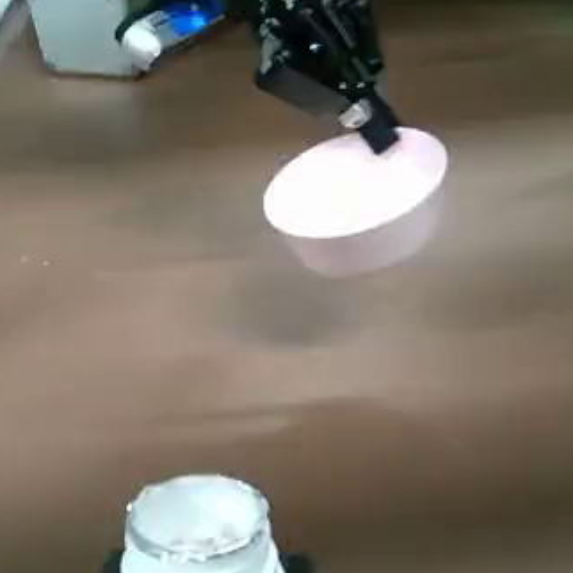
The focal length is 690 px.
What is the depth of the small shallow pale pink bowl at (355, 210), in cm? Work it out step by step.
True size ≈ 10.8 cm
Edges: (266, 212), (436, 195)
Size in pixels = √((436 - 266)² + (212 - 195)²) = 171 px
Depth = focal length × true size / size in pixels = 690 × 10.8 / 171 = 43.6 cm
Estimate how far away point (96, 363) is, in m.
0.565
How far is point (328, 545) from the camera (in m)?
0.427
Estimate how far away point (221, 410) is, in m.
0.516
